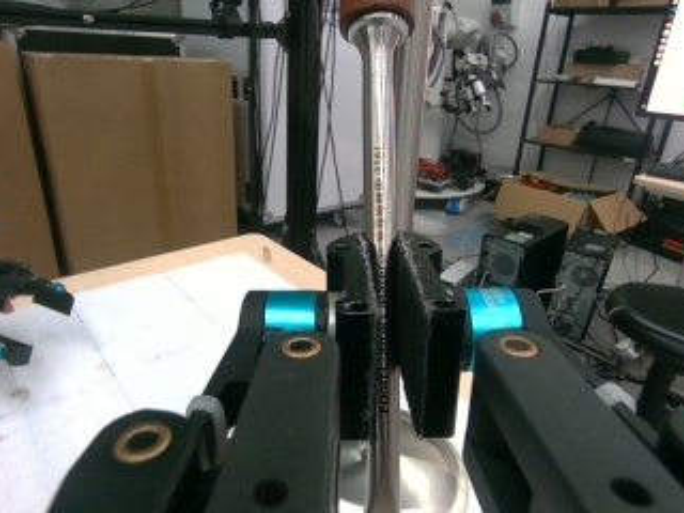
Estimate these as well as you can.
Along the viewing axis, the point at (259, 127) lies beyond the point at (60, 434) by 1.44 meters.
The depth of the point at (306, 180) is 1.41 meters.
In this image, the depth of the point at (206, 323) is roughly 0.56 meters.
